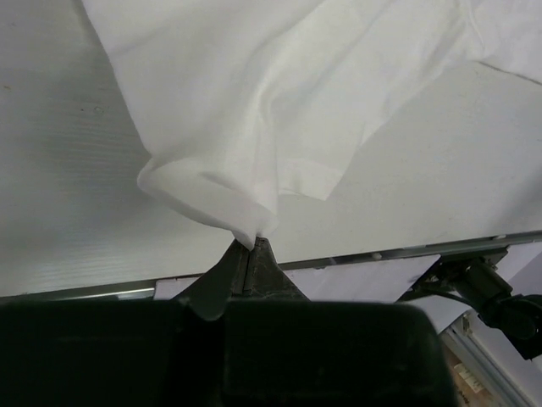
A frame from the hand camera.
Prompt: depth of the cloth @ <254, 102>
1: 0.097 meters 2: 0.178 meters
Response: 2

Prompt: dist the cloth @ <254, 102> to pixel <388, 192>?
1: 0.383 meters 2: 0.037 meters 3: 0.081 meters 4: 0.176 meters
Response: 4

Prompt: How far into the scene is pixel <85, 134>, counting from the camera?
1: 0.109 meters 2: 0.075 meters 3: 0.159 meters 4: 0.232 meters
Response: 3

